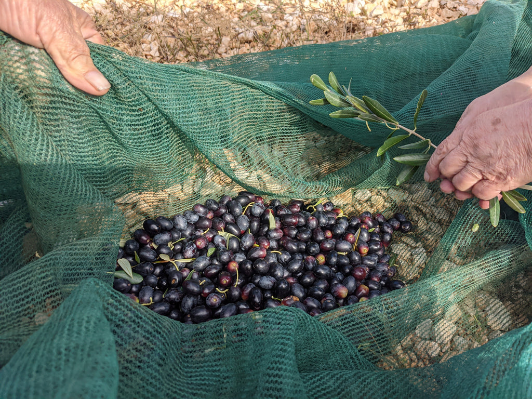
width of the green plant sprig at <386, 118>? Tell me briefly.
Something like 8.9 cm.
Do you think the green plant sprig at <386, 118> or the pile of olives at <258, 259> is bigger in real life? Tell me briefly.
In real life, the pile of olives.
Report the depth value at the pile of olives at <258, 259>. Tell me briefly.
56.3 cm from the camera.
